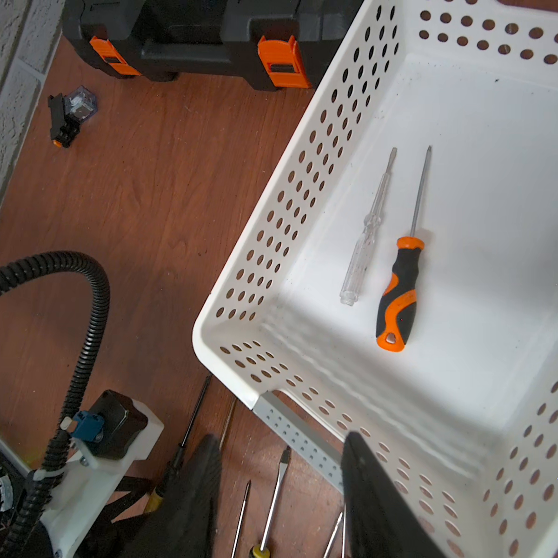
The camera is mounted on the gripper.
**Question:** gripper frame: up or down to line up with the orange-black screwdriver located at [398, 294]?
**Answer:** down

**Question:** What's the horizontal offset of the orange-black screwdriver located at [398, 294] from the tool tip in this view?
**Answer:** right by 8.6 cm

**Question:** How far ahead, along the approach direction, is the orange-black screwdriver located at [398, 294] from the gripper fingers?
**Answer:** 13.4 cm

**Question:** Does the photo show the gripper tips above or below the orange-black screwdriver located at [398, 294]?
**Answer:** below

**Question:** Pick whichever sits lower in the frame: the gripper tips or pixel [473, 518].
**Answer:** pixel [473, 518]

